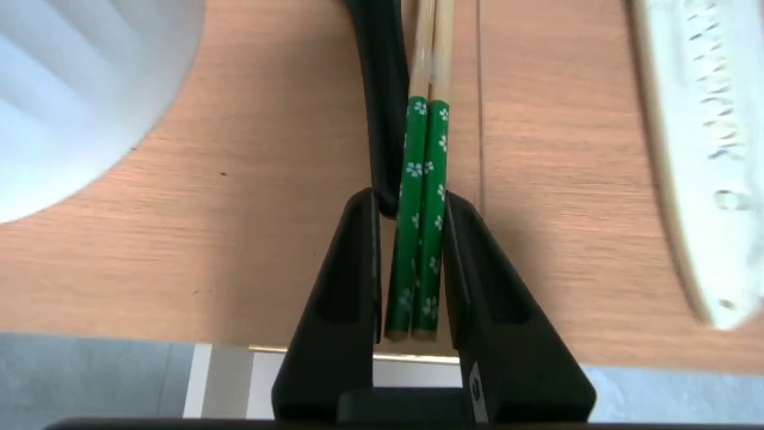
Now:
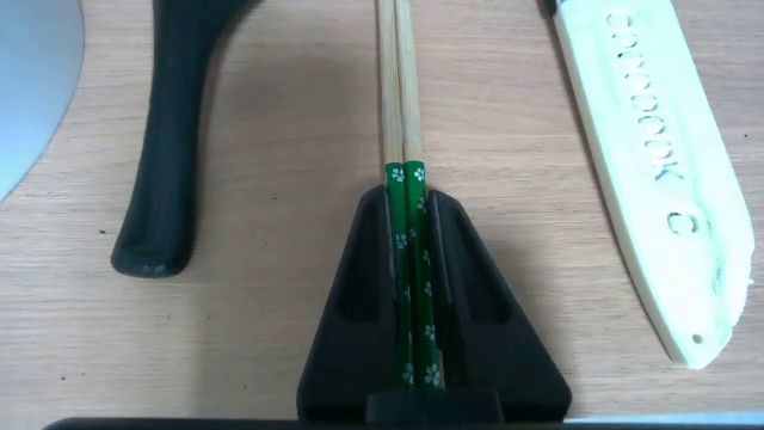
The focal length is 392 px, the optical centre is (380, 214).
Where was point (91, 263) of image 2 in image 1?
[214, 199]
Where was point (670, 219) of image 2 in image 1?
[717, 196]
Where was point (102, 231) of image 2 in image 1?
[223, 173]
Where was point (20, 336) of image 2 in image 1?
[160, 254]
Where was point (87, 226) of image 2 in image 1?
[211, 168]
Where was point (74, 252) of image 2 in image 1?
[200, 189]
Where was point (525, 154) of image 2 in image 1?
[589, 134]
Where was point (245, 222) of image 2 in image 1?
[343, 175]
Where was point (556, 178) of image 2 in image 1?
[615, 158]
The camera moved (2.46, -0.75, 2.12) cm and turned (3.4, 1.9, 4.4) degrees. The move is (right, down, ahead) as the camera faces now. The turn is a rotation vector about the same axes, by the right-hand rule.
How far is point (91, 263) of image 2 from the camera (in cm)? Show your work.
Same point in image 1: (214, 199)
Lens distortion: small
Corrected for the turn = (214, 199) rotated by (-3.4, -1.9, -4.4) degrees = (199, 236)
Parallax in x = 199 - 91 = 108 px
Pixels from centre = 199 - 380 = -181 px
Depth = (focal length × move right - pixels from centre × move ahead) / parallax = (392 × 2.46 - (-181) × 2.12) / 108 = (964.32 - (-383.72)) / 108 = 1348.04 / 108 = 12.5 cm
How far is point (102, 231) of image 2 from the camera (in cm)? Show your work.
Same point in image 1: (223, 173)
Lens distortion: small
Corrected for the turn = (223, 173) rotated by (-3.4, -1.9, -4.4) degrees = (206, 209)
Parallax in x = 206 - 102 = 104 px
Pixels from centre = 206 - 380 = -174 px
Depth = (focal length × move right - pixels from centre × move ahead) / parallax = (392 × 2.46 - (-174) × 2.12) / 104 = (964.32 - (-368.88)) / 104 = 1333.2 / 104 = 12.8 cm
